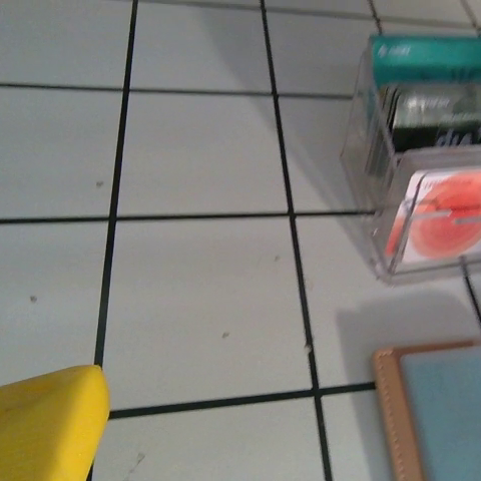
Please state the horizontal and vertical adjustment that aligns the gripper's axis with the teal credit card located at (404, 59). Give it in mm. 57 millimeters right, 66 millimeters up
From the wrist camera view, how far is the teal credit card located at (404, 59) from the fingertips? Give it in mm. 192 millimeters
